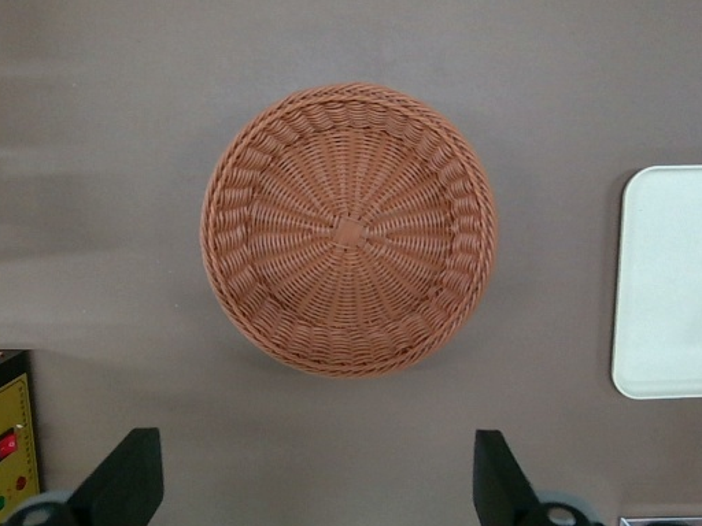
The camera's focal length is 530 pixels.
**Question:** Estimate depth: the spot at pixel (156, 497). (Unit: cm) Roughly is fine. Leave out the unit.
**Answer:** 15

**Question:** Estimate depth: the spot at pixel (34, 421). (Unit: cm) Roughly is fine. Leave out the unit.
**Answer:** 62

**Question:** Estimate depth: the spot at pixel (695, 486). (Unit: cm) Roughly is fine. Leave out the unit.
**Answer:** 63

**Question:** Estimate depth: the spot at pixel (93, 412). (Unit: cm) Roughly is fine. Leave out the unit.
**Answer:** 62

